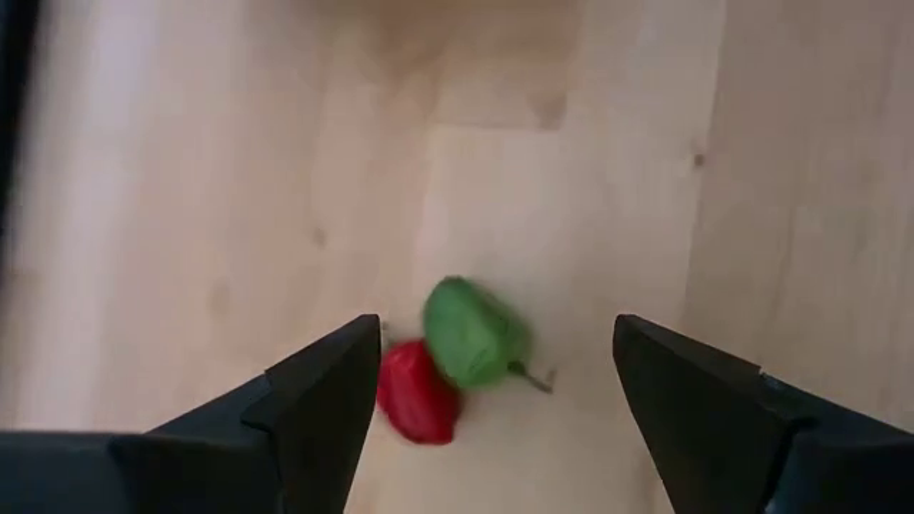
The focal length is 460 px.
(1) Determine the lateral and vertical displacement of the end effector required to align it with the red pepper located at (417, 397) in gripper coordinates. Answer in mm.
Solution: Go 24 millimetres to the left and 35 millimetres down.
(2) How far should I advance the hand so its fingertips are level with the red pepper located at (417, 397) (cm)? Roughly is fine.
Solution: 3 centimetres.
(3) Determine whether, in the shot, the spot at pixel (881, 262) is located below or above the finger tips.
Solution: In the shot, the spot at pixel (881, 262) is above the finger tips.
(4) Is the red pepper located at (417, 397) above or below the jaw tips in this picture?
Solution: The red pepper located at (417, 397) appears below the jaw tips in the picture.
